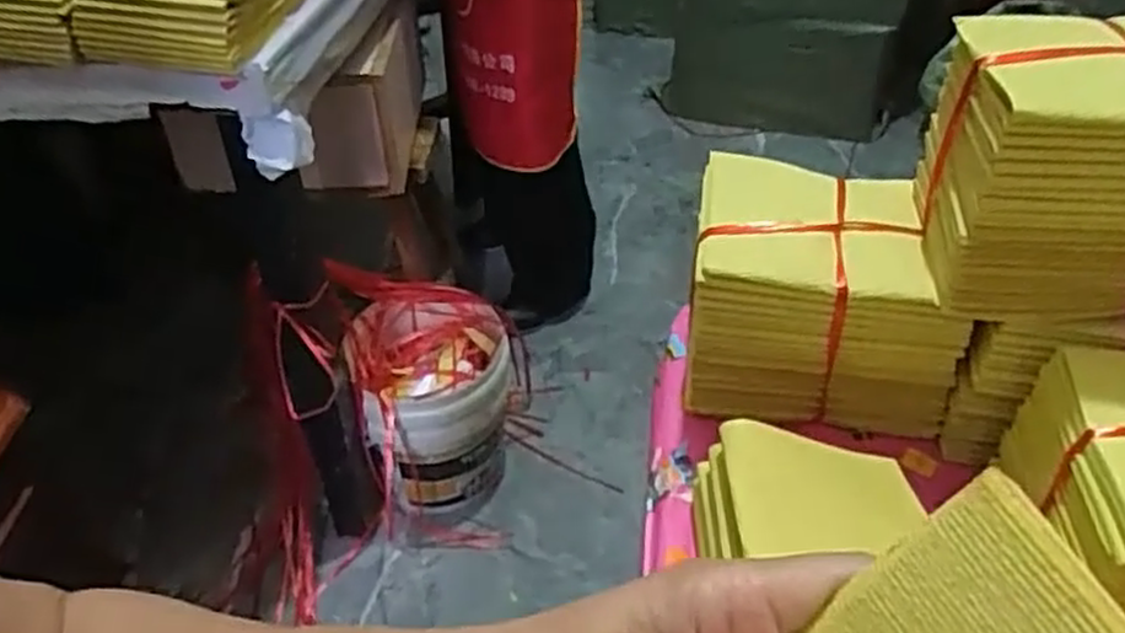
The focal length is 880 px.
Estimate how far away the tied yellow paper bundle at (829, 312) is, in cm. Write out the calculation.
Edge pixels: (689, 325), (973, 325)
Actual span ≈ 19.0 cm
Apparent span = 973 - 689 = 284 px
Depth = focal length · actual span / apparent span = 880 · 19.0 / 284 = 58.9 cm
